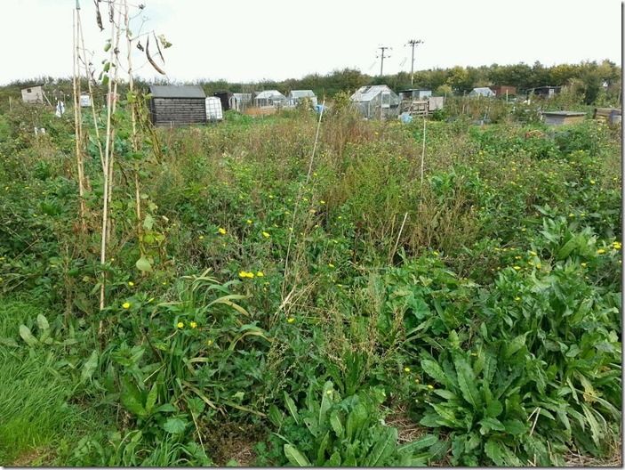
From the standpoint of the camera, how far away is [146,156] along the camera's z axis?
2.84 meters

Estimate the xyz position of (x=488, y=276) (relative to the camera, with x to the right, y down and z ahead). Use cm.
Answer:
(122, 29, 300)

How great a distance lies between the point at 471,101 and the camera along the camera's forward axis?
13.9 metres

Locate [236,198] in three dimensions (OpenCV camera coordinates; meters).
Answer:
(-0.62, -0.30, 3.56)

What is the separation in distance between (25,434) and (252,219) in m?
1.89

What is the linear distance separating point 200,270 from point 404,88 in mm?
16910

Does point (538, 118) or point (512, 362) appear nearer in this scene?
point (512, 362)

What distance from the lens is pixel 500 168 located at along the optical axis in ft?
15.4

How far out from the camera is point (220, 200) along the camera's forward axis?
3559mm

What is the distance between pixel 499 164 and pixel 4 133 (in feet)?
28.7

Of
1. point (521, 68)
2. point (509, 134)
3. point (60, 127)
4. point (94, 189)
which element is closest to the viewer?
point (94, 189)

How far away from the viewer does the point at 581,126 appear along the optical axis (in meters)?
7.31

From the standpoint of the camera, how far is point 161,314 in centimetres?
224

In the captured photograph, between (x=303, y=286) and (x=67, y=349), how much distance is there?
4.35 feet

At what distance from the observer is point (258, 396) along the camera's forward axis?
1983 millimetres

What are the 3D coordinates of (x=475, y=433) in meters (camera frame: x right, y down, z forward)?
(0.73, 0.89, 1.94)

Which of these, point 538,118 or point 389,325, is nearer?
point 389,325

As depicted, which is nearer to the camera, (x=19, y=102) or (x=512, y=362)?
(x=512, y=362)

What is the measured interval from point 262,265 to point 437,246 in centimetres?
166

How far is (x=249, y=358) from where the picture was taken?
2059mm

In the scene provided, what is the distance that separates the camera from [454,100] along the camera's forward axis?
49.4 feet

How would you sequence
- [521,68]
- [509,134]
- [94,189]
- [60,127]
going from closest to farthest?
[94,189], [60,127], [509,134], [521,68]

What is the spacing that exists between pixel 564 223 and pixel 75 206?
3678 millimetres
